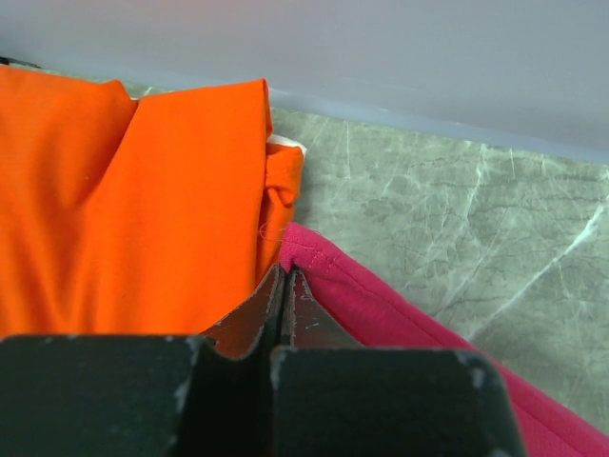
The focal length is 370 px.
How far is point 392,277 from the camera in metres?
0.211

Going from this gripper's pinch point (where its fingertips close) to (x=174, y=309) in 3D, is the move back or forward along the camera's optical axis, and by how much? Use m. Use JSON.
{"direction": "forward", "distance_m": 0.020}

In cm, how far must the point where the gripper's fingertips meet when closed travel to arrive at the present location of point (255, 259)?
2.9

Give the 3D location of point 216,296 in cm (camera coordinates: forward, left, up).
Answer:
(16.9, 3.9, -3.0)

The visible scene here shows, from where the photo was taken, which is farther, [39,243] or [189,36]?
[189,36]

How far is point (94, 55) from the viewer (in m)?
0.259

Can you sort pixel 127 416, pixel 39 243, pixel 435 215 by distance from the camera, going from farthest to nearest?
pixel 435 215 > pixel 39 243 > pixel 127 416

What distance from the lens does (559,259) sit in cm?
20.5

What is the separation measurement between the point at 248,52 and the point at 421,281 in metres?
0.166

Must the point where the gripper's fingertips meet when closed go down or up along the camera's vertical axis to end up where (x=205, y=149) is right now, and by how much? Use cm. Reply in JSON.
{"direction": "up", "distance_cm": 5.9}

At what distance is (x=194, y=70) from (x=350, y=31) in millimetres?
115

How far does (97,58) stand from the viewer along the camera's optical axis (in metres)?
0.261

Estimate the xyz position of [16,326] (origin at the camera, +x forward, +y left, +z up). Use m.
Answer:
(0.171, 0.133, -0.044)

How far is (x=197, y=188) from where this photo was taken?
18.4 cm

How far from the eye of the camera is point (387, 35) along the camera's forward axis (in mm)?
181

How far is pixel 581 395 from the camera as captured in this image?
188mm

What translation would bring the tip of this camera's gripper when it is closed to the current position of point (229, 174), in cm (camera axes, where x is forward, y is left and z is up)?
(3.2, 3.0, 4.5)

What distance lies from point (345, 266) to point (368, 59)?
0.113m

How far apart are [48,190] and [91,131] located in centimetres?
3.8

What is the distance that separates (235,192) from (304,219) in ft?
0.189

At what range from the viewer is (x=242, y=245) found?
0.566ft

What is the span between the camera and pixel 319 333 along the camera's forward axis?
81 millimetres

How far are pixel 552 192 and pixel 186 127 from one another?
211 millimetres

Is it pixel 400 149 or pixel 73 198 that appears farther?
pixel 400 149

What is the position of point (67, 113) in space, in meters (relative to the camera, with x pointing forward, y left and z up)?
(0.198, 0.127, 0.063)

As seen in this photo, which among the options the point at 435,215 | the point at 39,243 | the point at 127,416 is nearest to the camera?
the point at 127,416
